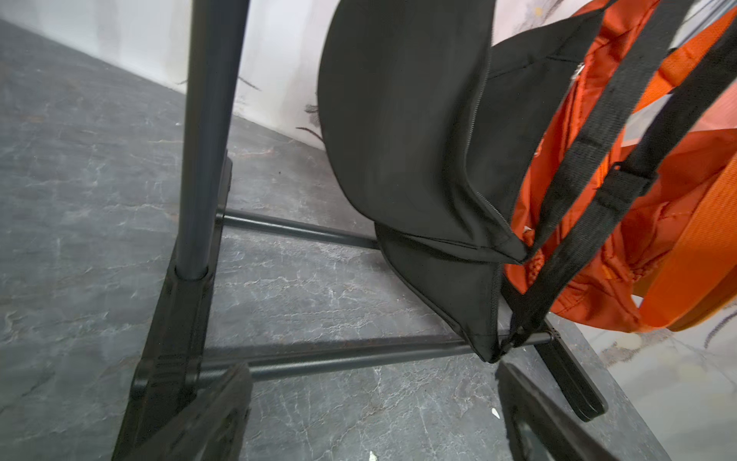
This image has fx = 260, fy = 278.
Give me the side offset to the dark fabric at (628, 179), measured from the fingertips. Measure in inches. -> 9.0 inches to the right
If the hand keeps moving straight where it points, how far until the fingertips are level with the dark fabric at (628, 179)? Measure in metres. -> 0.163 metres
